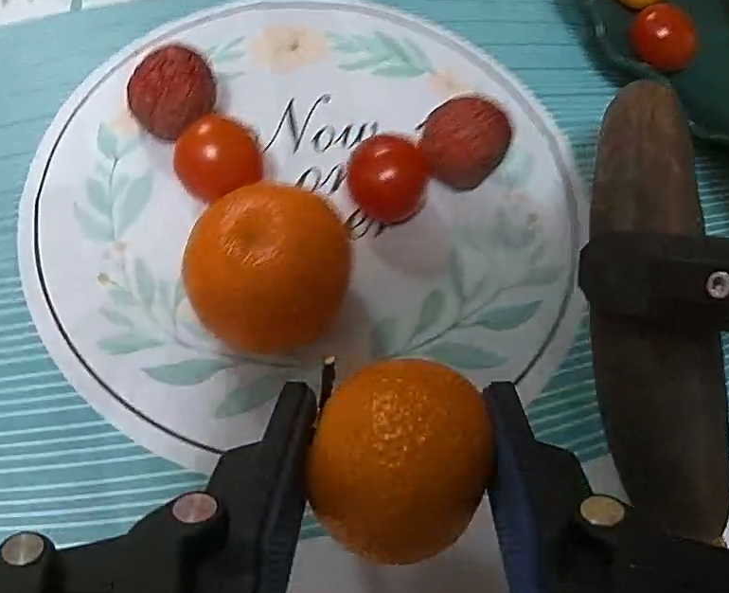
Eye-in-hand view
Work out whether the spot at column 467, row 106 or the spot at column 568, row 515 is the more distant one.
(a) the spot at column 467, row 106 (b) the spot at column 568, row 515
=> (a) the spot at column 467, row 106
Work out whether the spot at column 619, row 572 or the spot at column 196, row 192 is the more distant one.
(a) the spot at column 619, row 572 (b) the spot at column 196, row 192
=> (b) the spot at column 196, row 192
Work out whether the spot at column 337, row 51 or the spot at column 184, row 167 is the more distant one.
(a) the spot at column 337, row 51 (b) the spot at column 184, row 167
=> (a) the spot at column 337, row 51
